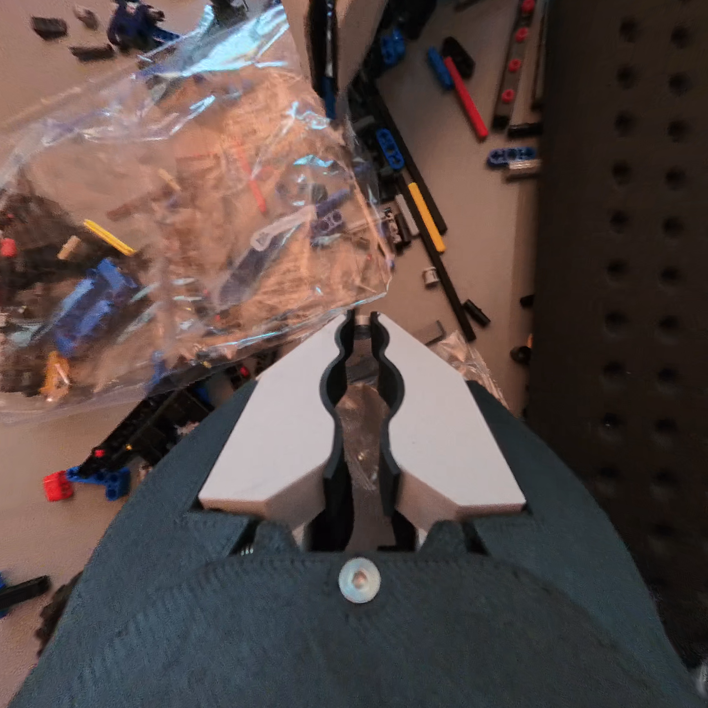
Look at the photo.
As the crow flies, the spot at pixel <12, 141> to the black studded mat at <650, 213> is 34.7 centimeters.
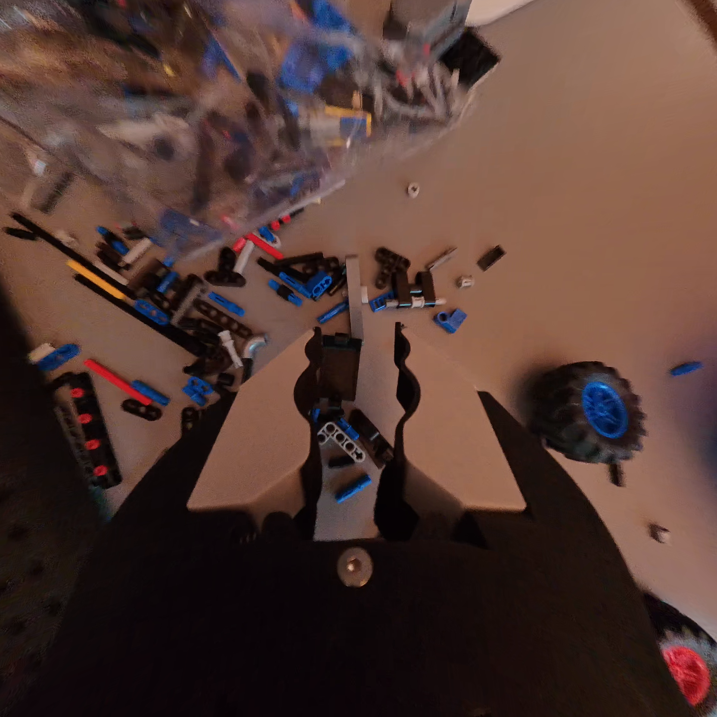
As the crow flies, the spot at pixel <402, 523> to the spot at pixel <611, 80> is 33.1 centimeters.
